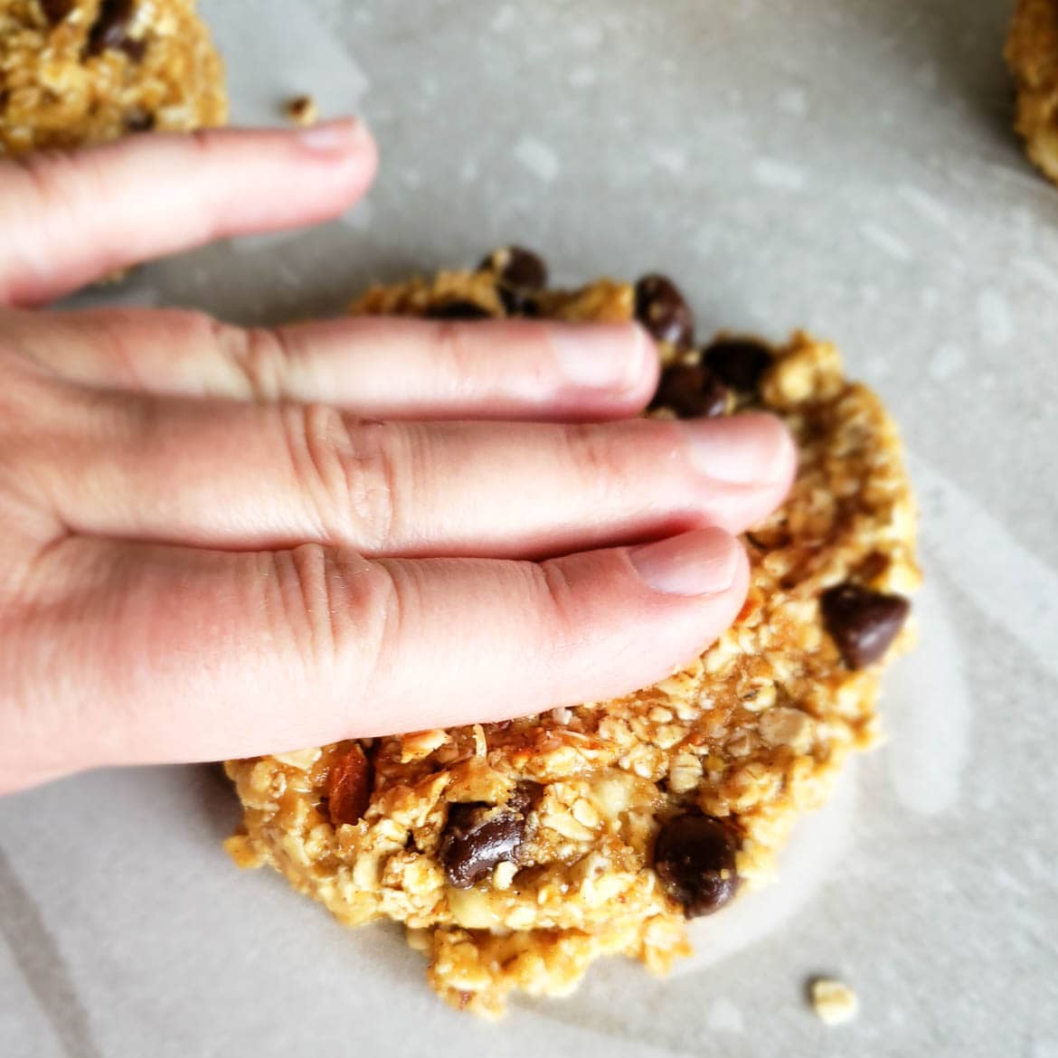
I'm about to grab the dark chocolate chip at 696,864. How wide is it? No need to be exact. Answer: 1 cm
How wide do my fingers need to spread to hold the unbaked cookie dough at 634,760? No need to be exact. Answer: 8 cm
